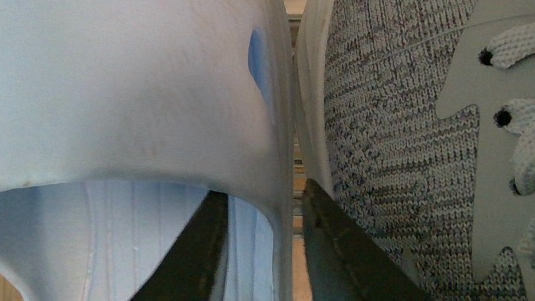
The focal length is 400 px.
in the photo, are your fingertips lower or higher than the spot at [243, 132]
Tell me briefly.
In the photo, the fingertips appear lower than the spot at [243, 132].

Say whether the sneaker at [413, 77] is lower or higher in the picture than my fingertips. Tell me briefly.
The sneaker at [413, 77] is higher in the picture.

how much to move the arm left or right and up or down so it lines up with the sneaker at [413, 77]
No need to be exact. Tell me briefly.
Move the gripper 4 centimeters to the right and 3 centimeters up.

